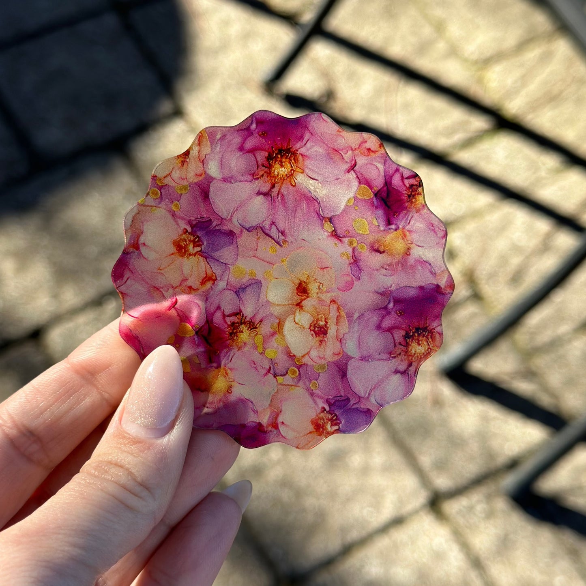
The width of the round floral coaster is three inches.
